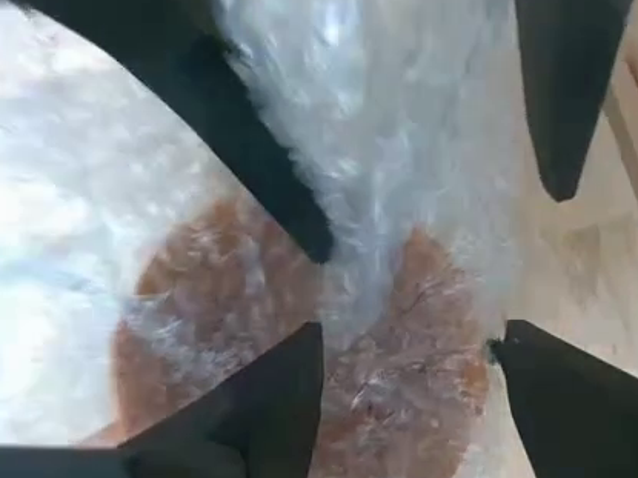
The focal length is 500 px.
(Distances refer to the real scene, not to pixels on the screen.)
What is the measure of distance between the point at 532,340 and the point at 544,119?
4.3 centimetres

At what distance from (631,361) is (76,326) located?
0.764 ft

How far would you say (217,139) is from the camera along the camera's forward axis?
0.104 m

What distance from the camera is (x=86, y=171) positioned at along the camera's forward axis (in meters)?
0.228

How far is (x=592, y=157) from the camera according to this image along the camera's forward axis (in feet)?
0.659

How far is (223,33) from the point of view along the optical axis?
0.298 feet

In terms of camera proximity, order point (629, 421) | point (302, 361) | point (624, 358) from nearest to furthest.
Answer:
point (629, 421) < point (302, 361) < point (624, 358)

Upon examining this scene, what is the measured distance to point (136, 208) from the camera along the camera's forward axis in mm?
222

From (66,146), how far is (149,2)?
0.165 meters

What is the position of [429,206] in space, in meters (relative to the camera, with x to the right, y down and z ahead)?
(0.046, -0.013, 0.202)

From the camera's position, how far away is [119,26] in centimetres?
9.0

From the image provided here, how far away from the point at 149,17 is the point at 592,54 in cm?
7.7

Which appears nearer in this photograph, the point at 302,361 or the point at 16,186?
the point at 302,361

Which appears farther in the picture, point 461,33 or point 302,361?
point 461,33

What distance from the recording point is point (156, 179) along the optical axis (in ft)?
0.733

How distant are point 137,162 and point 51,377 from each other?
0.321ft

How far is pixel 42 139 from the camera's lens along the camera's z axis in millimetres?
233

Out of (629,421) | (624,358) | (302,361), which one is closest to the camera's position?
(629,421)

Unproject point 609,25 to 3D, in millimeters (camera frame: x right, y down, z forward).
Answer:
(50, -37, 82)

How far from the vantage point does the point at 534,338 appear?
9.1 centimetres

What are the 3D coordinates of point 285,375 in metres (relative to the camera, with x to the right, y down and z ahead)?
(-0.005, 0.021, 0.077)

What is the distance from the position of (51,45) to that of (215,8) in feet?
0.604

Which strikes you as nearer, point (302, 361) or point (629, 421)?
point (629, 421)
